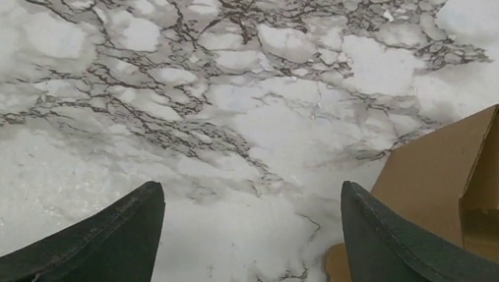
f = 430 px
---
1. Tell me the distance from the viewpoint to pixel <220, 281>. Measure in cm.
23 cm
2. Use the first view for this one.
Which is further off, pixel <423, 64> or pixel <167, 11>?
pixel <423, 64>
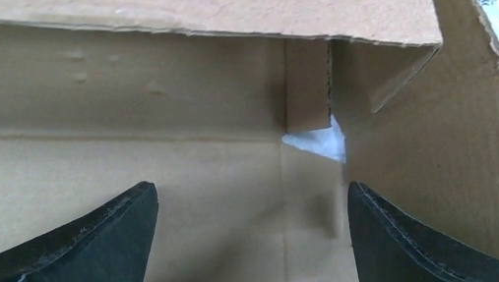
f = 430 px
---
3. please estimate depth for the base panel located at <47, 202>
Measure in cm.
16 cm
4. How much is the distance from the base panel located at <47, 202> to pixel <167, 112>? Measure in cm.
5 cm
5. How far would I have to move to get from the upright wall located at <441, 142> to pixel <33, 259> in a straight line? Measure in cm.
10 cm
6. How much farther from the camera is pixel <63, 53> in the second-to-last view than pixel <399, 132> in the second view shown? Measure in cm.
10 cm
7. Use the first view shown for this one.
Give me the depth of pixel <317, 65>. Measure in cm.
28 cm
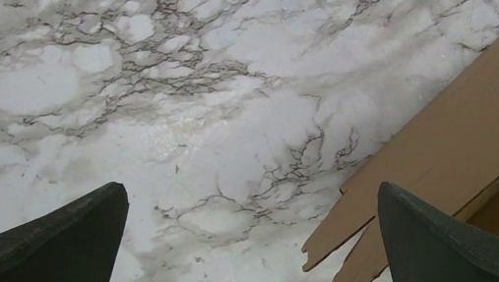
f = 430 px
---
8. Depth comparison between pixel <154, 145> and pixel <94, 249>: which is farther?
pixel <154, 145>
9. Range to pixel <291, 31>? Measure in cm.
34 cm
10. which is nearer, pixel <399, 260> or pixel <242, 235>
pixel <399, 260>
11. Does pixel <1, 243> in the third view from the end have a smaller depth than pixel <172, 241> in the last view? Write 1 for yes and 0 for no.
1
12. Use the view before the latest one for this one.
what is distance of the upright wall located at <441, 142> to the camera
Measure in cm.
11 cm
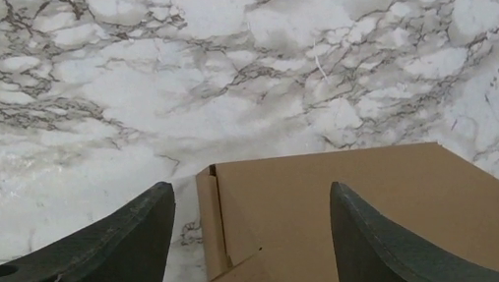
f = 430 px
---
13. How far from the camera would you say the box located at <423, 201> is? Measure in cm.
24 cm
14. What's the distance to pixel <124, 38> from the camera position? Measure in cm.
31 cm
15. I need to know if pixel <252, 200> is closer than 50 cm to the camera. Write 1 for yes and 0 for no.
1
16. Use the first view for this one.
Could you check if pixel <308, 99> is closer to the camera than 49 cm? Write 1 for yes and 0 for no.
1
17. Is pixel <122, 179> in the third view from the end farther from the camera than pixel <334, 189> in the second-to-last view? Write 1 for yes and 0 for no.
0
